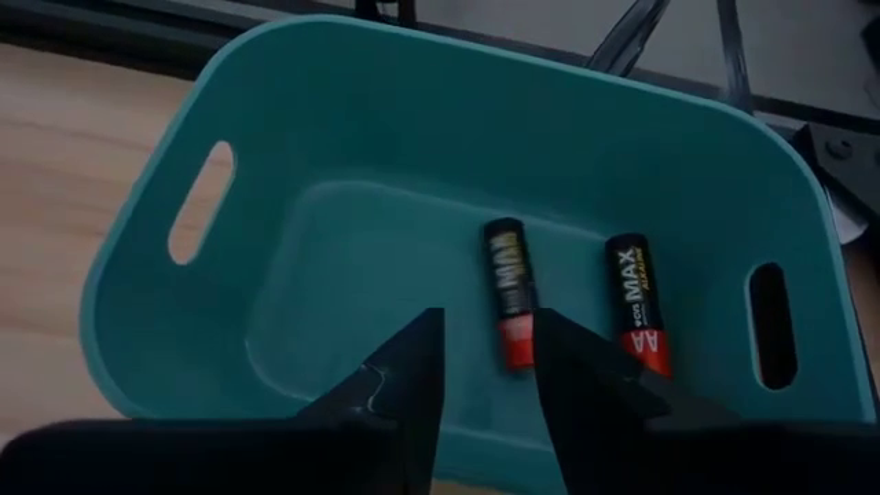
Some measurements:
- finger-to-teal bin at 343,164 gap: 3.4 inches
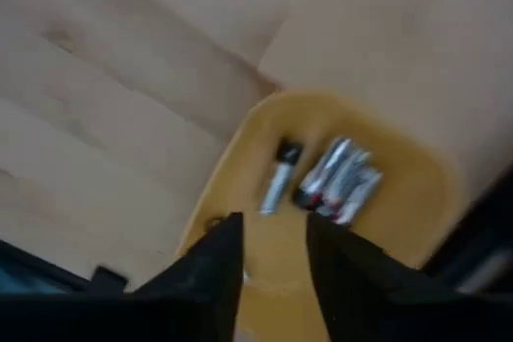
- finger-to-yellow bin at 420,200 gap: 3.7 inches
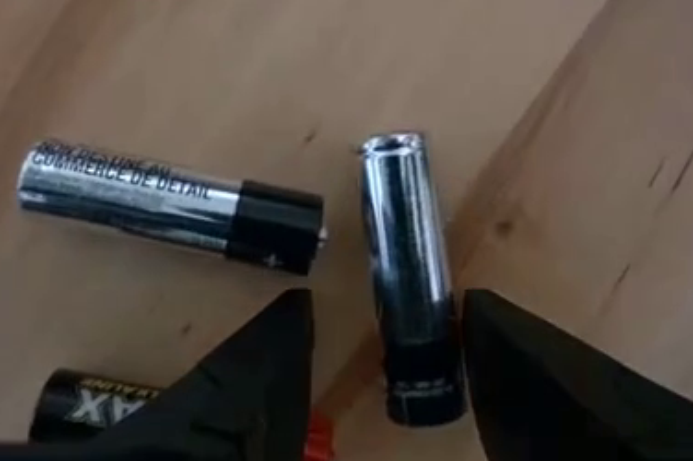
- finger-to-silvery battery at 406,275 gap: 0.7 inches
